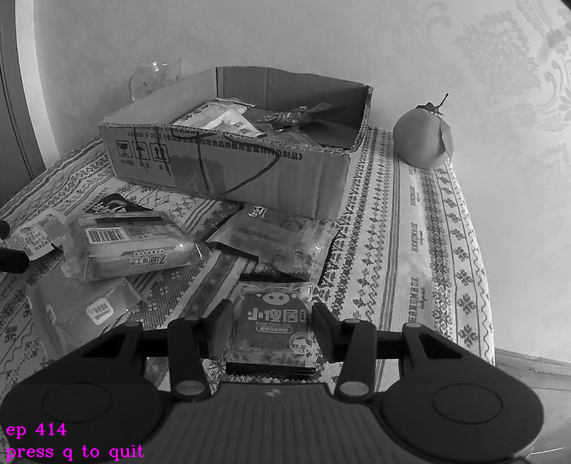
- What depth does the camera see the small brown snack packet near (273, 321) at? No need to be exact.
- Roughly 13 cm.
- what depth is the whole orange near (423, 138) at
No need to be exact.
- It's about 30 cm away.
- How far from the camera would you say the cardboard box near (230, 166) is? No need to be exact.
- It's about 21 cm away.
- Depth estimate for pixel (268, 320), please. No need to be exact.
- Estimated at 13 cm.
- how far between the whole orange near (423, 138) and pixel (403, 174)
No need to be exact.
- Best guess: 6 cm.
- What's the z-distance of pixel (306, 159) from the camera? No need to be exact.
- Its depth is about 19 cm.
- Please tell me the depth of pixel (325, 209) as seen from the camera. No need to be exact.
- The depth is 21 cm.
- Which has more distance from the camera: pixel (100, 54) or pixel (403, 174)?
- I'd go with pixel (100, 54).
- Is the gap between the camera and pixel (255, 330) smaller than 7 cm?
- no
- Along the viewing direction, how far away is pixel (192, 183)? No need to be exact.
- 24 cm, roughly.
